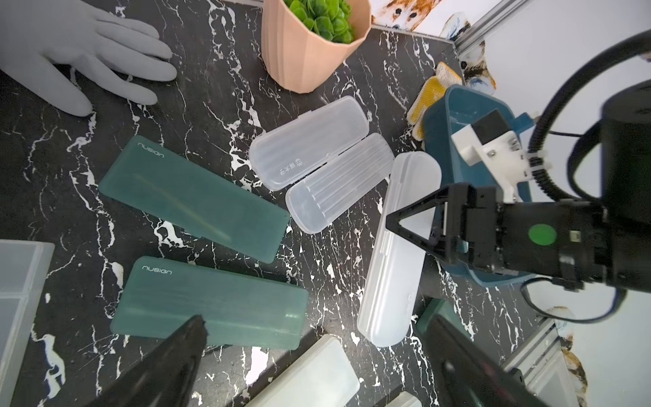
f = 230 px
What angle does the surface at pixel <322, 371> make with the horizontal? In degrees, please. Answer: approximately 8°
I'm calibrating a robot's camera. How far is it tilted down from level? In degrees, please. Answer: approximately 62°
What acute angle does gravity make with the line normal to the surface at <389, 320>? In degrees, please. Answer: approximately 20°
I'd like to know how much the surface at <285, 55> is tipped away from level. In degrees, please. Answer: approximately 83°
